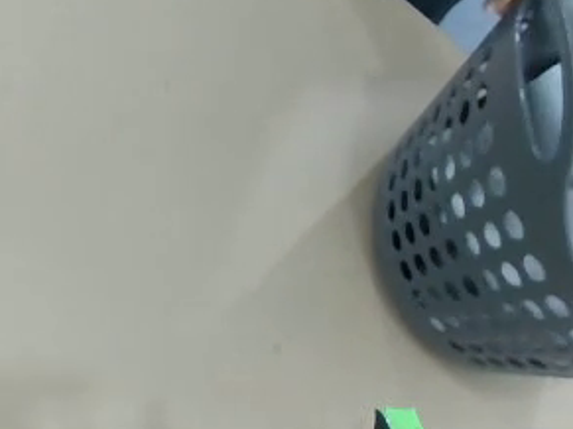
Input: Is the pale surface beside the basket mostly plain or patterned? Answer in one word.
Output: Plain
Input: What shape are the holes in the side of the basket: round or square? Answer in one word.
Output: Round
Input: What is the depth value of the surface at (335, 384)? No need to be exact. Tell me briefly.
Output: Close to 47 cm.
Input: Tell me the distance from the viewpoint to the surface at (371, 140). No need to be exact. Tell me briefly.
Output: About 53 cm from the camera.
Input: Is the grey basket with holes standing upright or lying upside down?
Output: The basket is standing upright, though the camera's view makes it look tilted.
